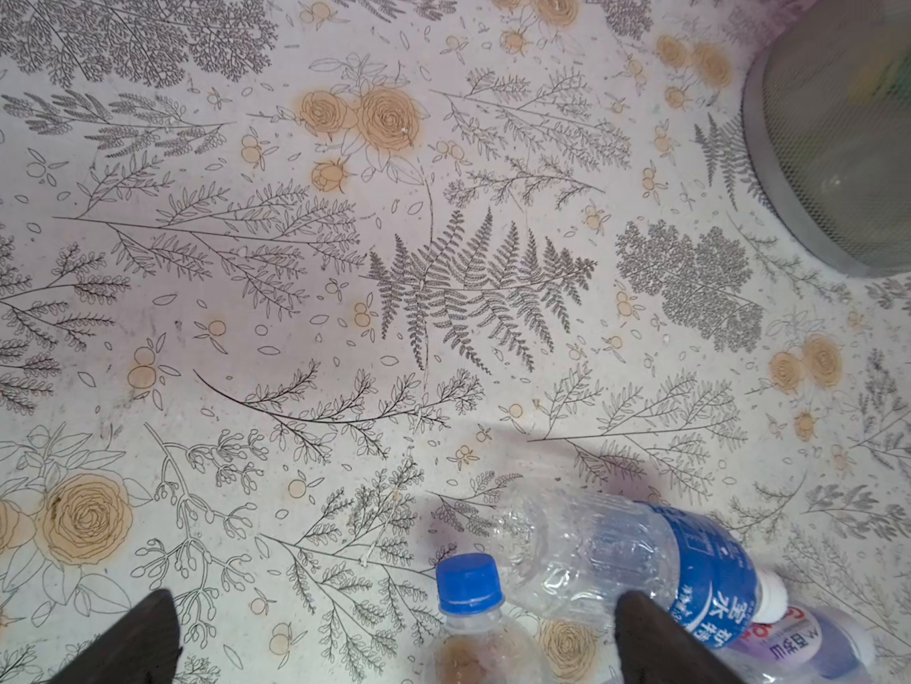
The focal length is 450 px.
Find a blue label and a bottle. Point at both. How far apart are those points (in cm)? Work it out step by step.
Blue label: pixel (715, 601), depth ≈ 21.1 cm
Bottle: pixel (581, 546), depth ≈ 21.3 cm
Offset across the image ≈ 6.7 cm
Depth offset = 21.3 − 21.1 = 0.2 cm
Straight-line distance = √(offset across the image² + depth offset²) = √(6.7² + 0.2²) = 6.7 cm
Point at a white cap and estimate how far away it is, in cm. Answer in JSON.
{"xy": [774, 599], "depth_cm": 23.9}
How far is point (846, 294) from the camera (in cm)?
35.4
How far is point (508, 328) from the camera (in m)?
0.278
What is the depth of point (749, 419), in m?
0.311
